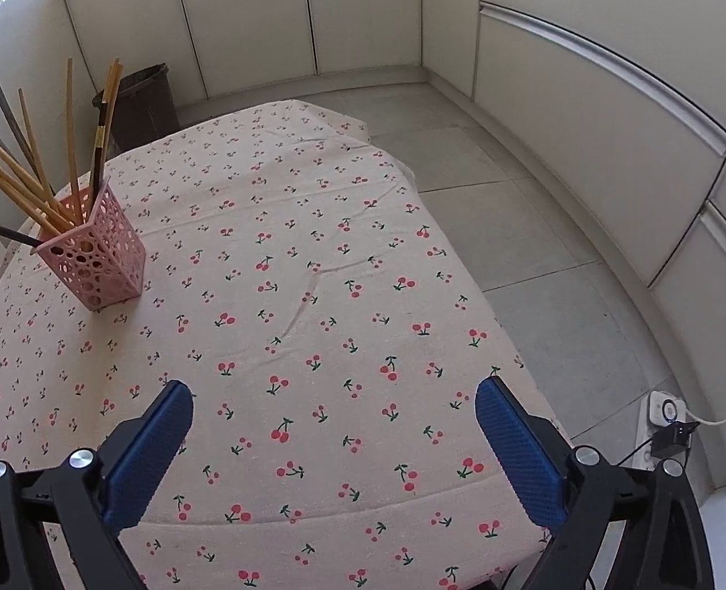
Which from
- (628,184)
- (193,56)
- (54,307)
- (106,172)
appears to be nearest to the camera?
(54,307)

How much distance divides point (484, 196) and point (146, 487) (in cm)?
82.0

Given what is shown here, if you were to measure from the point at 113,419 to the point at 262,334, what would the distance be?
0.146 m

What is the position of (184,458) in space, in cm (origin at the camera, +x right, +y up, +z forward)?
(-12.2, -11.6, 20.5)

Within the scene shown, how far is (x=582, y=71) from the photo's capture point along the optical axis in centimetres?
47.3

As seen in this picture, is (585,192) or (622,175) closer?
(622,175)

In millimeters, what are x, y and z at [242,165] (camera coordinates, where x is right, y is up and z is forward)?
(-147, 159, 395)

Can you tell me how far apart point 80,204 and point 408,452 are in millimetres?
333

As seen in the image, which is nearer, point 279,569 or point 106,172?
point 279,569

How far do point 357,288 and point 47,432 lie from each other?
1.034 feet

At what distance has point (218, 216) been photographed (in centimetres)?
35.2

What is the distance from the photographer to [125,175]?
0.421m

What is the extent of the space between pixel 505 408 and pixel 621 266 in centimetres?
69.0

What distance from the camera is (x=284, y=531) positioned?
0.178 metres

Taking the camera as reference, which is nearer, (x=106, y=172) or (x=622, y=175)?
(x=106, y=172)

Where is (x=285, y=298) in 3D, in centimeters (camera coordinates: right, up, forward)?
(-6.4, -0.3, 28.6)

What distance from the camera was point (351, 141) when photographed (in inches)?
16.83

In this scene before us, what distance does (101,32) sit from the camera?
2.184ft

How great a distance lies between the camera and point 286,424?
0.223 m

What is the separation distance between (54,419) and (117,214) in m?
0.206

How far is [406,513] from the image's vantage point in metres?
0.185

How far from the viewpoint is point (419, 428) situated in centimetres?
21.8

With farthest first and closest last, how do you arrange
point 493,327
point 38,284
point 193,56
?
point 193,56, point 38,284, point 493,327
